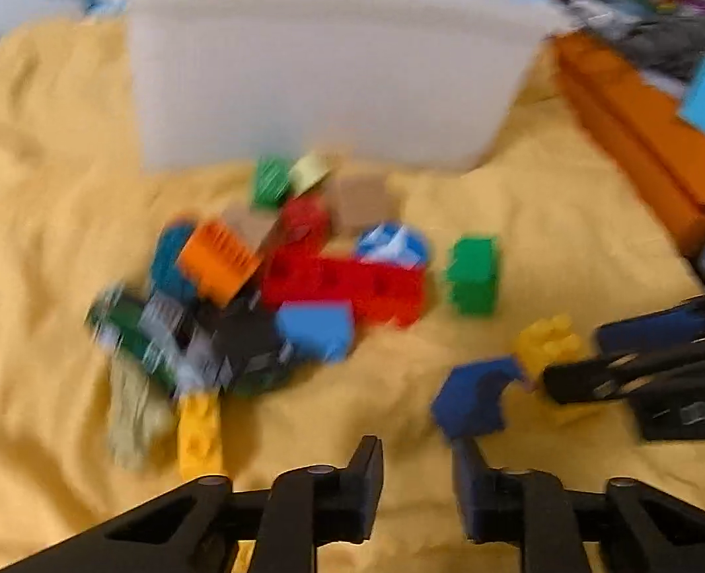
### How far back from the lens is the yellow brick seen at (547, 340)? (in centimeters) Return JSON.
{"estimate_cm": 21.4}

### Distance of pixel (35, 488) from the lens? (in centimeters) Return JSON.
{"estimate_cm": 14.6}

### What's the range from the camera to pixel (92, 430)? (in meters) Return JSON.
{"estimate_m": 0.172}

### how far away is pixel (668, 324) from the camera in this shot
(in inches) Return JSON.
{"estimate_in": 6.8}

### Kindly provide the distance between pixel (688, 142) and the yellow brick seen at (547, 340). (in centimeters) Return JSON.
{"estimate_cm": 24.4}

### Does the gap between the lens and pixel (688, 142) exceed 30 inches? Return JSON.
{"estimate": false}

